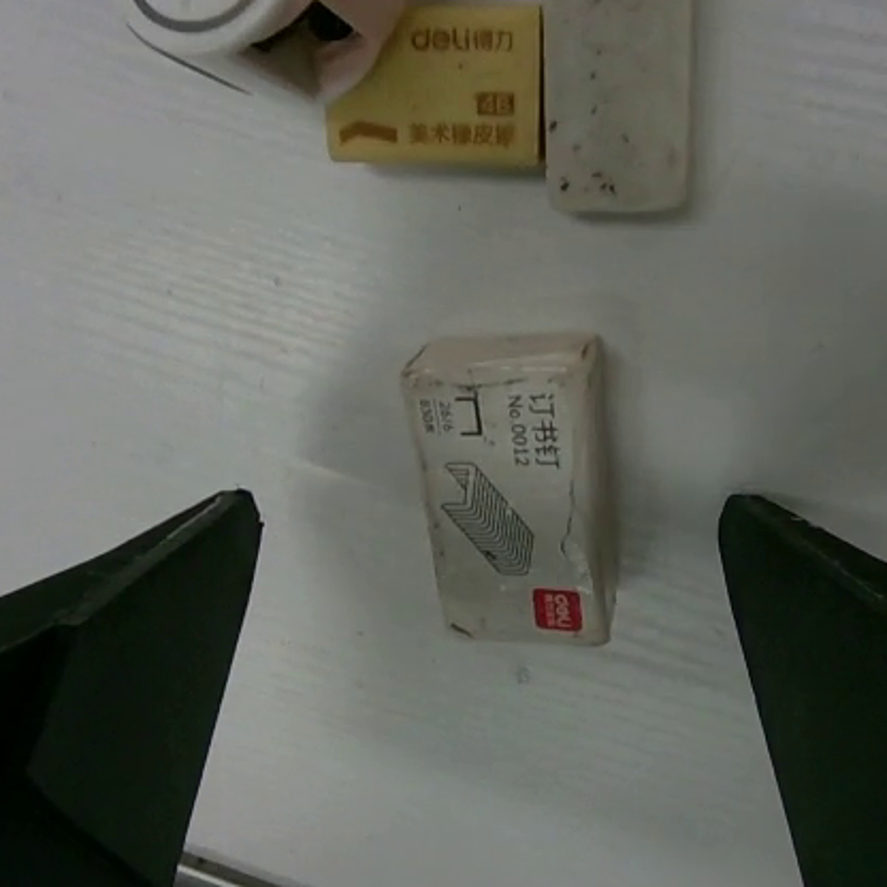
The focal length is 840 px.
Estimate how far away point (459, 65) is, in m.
0.12
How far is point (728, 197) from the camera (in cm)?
12.7
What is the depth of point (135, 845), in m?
0.10
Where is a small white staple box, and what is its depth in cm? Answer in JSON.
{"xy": [514, 489], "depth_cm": 13.8}
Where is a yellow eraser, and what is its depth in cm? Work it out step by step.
Pixel: (438, 111)
Edges: (355, 87), (542, 87)
Size in the image = 542 - 355 = 187 px
True size ≈ 2.7 cm
Depth = focal length × true size / size in the image = 840 × 2.7 / 187 = 12.1 cm
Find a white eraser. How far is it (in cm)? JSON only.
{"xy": [619, 47], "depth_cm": 11.3}
